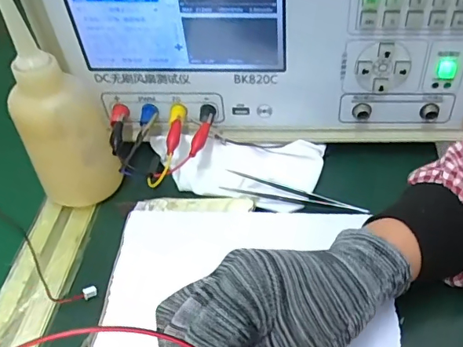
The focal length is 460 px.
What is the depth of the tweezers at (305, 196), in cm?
37.7
